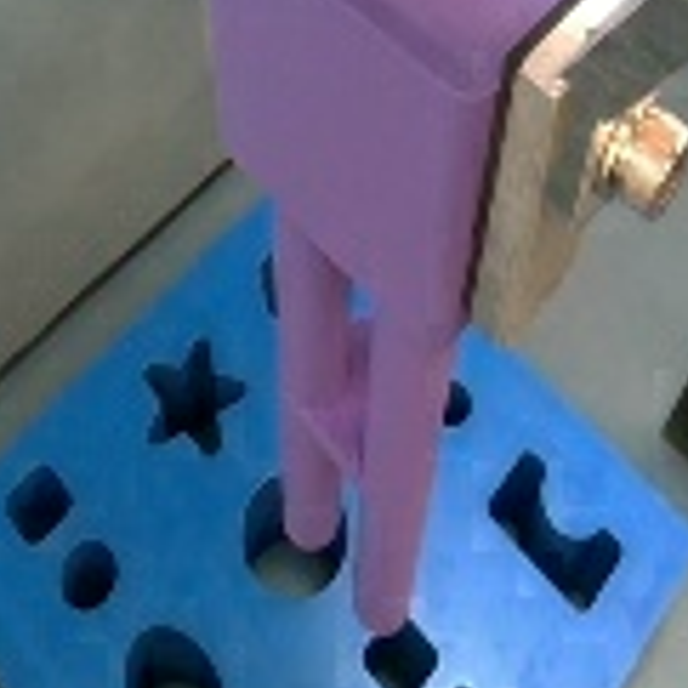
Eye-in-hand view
- point [224, 275] to the blue block at pixel [321, 651] straight line: 0.141 m
- point [201, 514] to point [378, 133] straight line: 0.247 m
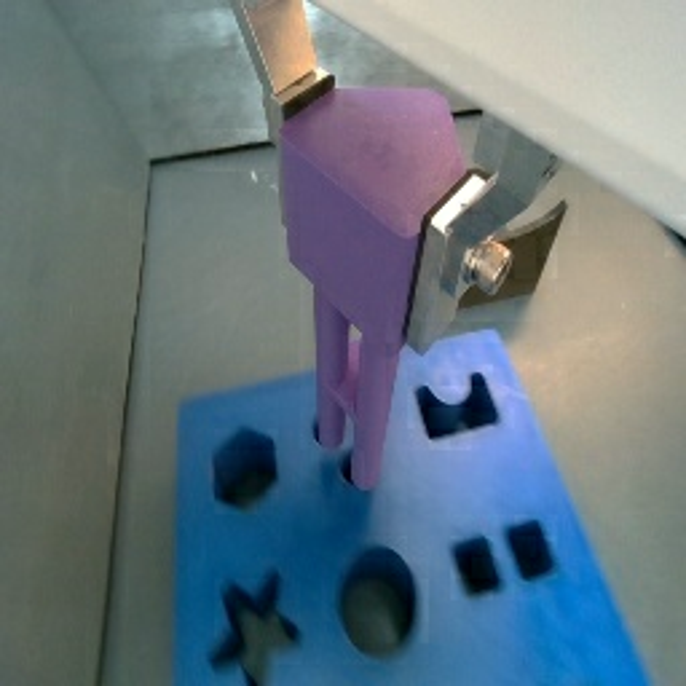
- the blue block at pixel [550, 470] to point [111, 631] straight line: 0.281 m
- point [202, 438] to point [129, 194] straight line: 0.277 m
